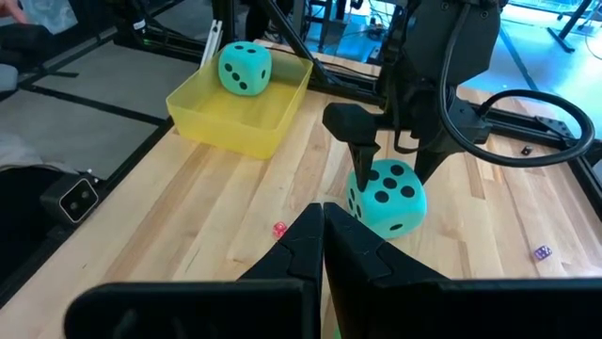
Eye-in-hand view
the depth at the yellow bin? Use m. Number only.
0.453
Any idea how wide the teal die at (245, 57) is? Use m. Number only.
0.102
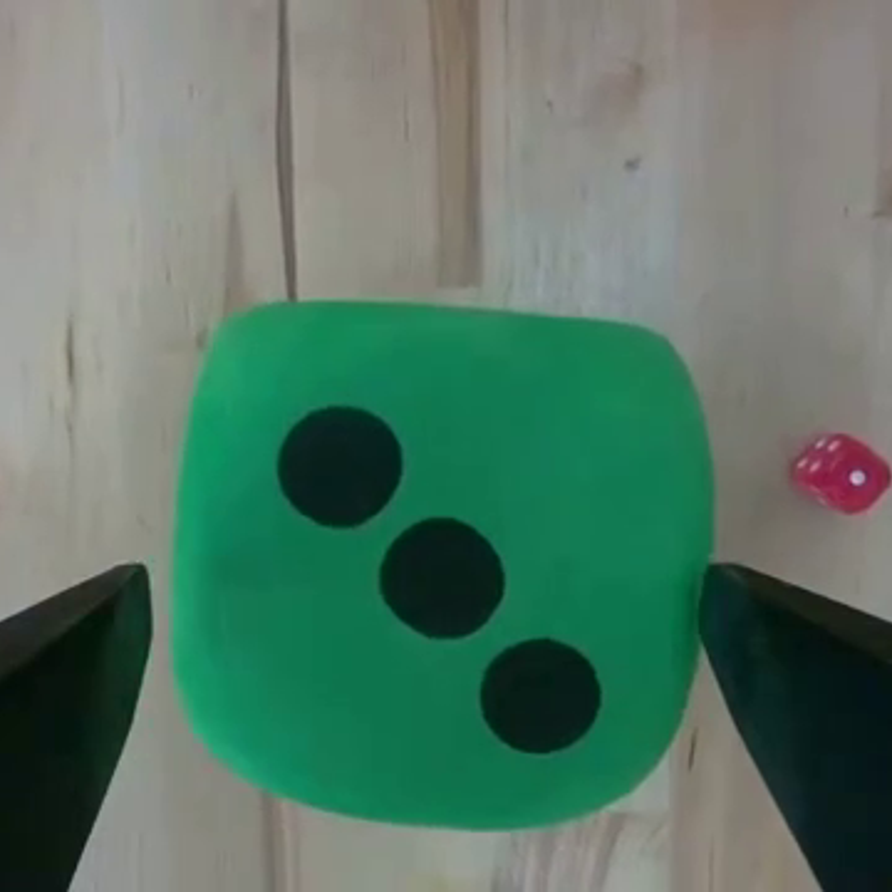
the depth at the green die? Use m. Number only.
0.110
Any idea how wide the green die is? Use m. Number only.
0.073
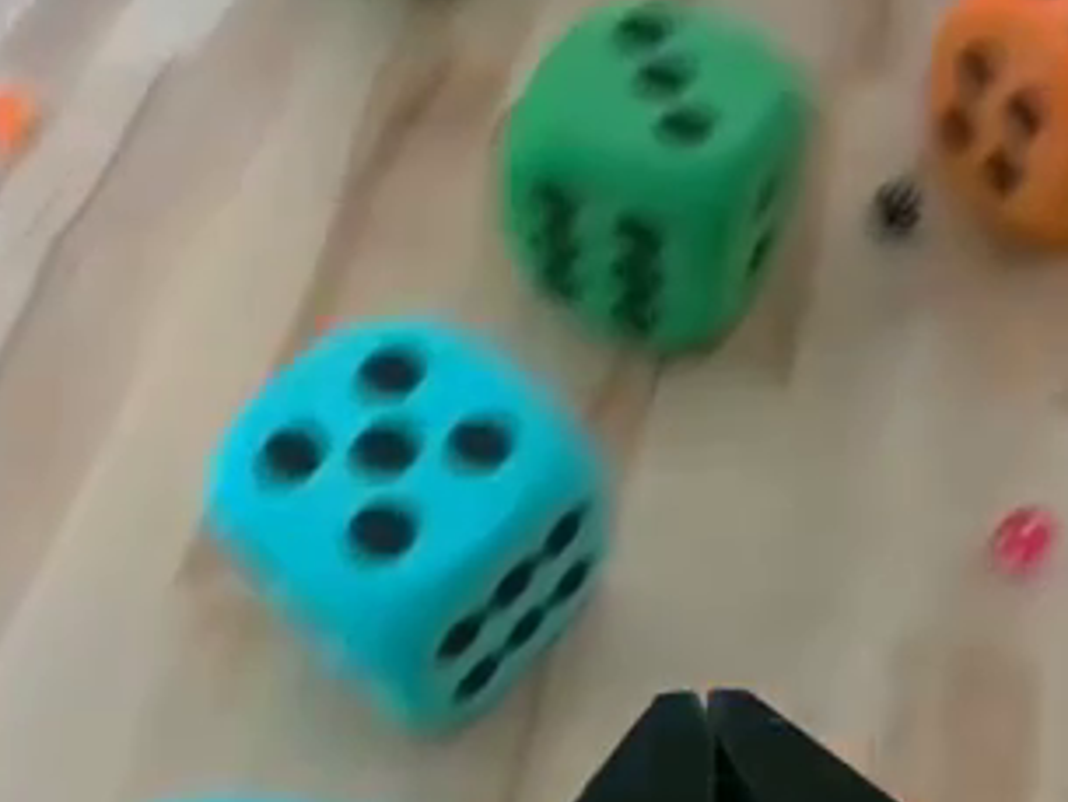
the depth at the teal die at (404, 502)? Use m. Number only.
0.275
